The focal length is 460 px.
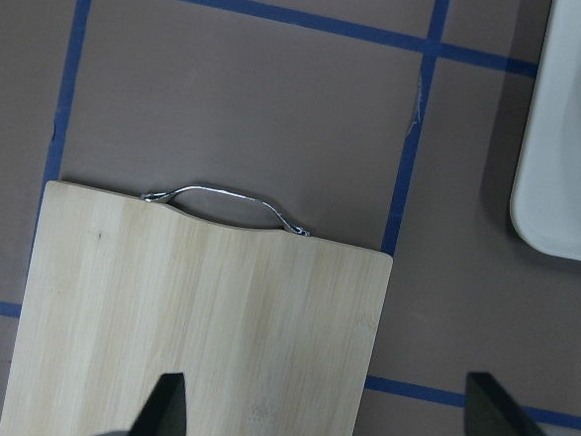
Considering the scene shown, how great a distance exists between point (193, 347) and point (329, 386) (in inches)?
3.83

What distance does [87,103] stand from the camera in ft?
1.03

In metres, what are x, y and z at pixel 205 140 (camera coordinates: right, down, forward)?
(-0.059, -0.054, 0.317)

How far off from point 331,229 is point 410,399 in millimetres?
134

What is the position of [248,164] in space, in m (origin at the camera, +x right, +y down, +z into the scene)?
(-0.029, -0.037, 0.318)

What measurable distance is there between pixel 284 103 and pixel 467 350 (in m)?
0.22

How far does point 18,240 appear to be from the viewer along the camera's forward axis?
12.58 inches

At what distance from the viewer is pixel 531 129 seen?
0.31 m

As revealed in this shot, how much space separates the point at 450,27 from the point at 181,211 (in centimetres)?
22.5

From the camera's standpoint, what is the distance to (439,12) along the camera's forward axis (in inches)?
12.41

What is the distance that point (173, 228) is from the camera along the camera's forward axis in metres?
0.31

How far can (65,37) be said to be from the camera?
314 mm

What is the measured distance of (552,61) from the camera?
31.2 cm

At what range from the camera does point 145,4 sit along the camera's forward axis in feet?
1.03

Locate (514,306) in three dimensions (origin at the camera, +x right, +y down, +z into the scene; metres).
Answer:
(0.158, 0.063, 0.325)

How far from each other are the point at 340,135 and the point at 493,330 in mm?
175

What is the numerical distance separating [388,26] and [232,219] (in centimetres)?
17.1

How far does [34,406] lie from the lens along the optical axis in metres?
0.31
